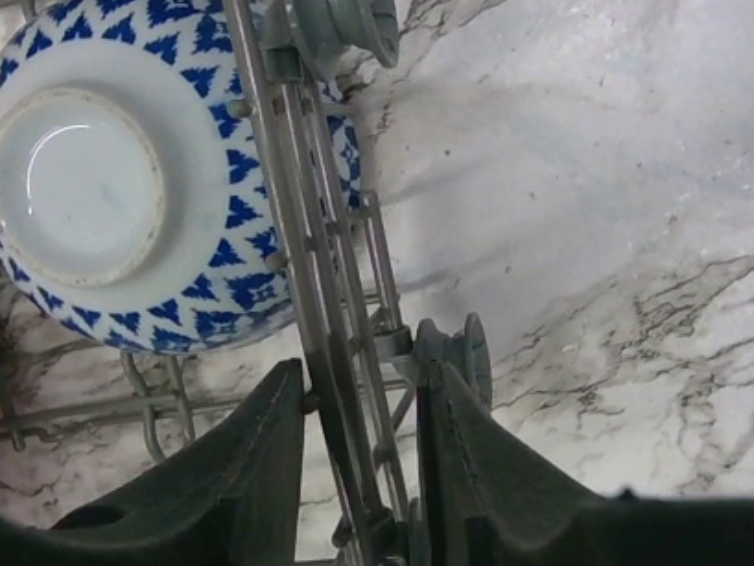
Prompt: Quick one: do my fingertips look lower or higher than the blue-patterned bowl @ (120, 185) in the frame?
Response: Lower

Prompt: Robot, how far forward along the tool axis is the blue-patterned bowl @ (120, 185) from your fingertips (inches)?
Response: 2.0

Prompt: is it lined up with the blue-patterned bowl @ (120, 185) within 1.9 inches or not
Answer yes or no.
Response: No

